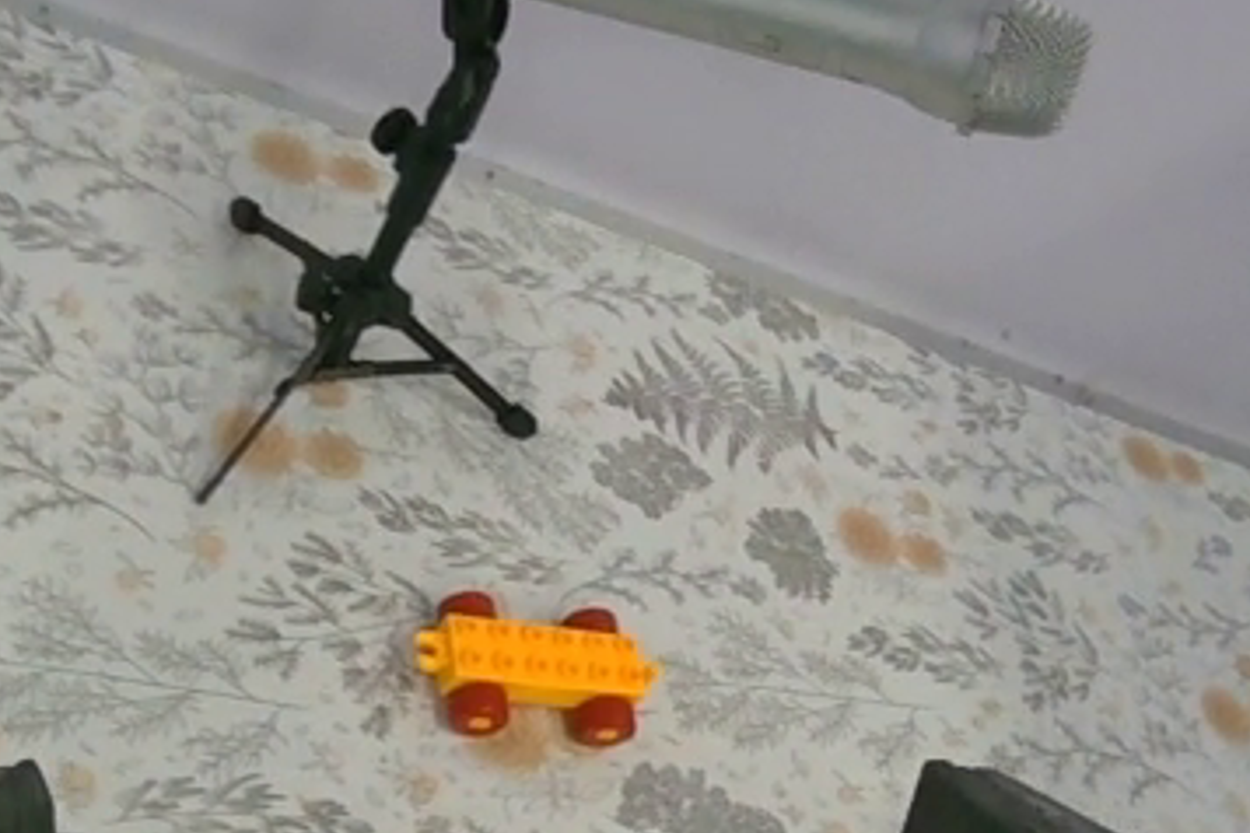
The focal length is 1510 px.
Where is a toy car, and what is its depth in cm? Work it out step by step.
Position in the image: (498, 663)
Edges: (417, 656), (649, 689)
Apparent span = sqrt((649 - 417)^2 + (689 - 656)^2) = 234 px
Actual span: about 11.0 cm
Depth = focal length * actual span / apparent span = 1510 * 11.0 / 234 = 71.0 cm
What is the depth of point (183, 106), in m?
0.812
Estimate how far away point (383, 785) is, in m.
0.642
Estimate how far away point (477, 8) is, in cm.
56.7
